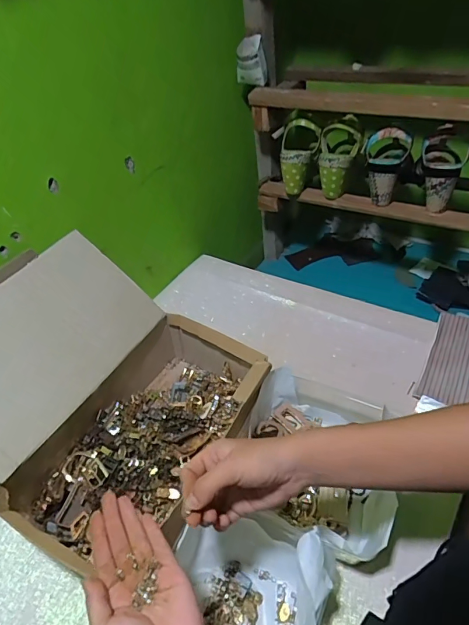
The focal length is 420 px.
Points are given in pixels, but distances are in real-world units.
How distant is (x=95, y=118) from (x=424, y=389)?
0.662 metres

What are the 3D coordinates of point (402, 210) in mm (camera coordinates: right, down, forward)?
(325, -197, 816)

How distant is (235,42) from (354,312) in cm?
58.3

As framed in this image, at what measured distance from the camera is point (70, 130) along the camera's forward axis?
0.633 metres

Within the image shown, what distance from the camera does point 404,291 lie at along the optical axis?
101.5 centimetres

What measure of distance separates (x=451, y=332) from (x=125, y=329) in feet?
1.752

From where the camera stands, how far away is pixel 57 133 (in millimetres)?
616

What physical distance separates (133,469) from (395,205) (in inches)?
26.27

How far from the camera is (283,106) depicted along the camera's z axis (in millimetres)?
815

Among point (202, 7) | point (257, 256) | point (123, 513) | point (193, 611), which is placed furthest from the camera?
point (257, 256)

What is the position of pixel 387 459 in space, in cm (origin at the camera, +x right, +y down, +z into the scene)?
(12.9, 12.4, 35.7)

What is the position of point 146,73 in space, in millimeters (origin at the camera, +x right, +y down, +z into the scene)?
(-158, -426, 754)

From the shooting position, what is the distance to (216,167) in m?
1.005

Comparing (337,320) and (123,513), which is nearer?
(123,513)

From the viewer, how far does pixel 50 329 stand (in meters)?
0.594

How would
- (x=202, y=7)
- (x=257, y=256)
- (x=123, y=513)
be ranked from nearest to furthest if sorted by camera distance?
1. (x=123, y=513)
2. (x=202, y=7)
3. (x=257, y=256)

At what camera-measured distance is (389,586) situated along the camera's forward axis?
1.534ft

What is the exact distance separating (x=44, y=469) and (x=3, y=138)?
43.5 cm

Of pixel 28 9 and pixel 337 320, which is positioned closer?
pixel 28 9

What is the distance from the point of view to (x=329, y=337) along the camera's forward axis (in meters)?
0.745

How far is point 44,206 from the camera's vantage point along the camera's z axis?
60.3 cm

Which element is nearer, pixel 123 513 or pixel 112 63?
pixel 123 513

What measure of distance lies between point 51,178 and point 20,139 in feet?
0.192
